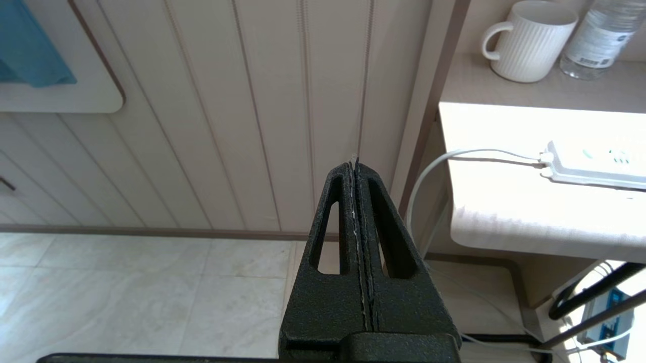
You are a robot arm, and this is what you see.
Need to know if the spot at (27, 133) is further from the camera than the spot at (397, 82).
yes
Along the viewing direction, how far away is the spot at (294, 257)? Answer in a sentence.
The spot at (294, 257) sits about 103.4cm away.
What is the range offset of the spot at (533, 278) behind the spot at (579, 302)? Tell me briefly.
13.0cm behind.
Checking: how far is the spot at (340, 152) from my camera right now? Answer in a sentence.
The depth is 76.8cm.
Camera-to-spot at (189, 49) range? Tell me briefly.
Approximately 58.5cm.
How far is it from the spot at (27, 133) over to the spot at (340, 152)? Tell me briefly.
Best guess: 75.3cm.
